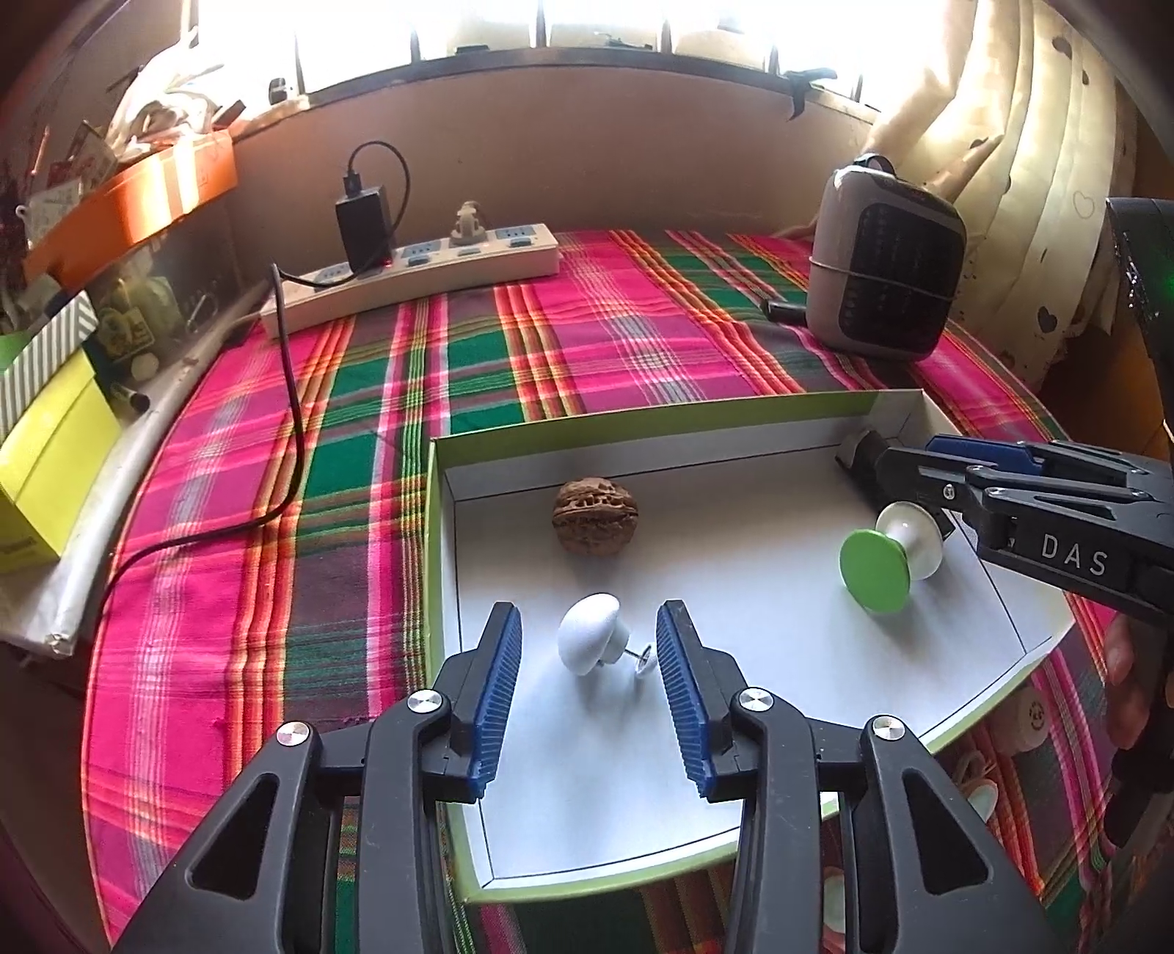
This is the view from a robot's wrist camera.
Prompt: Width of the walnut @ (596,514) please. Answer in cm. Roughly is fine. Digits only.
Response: 3

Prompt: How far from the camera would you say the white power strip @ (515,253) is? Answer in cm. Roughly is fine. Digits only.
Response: 31

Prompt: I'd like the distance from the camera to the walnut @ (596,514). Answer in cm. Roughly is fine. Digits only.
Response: 15

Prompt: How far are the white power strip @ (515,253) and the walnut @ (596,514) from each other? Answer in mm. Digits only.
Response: 257

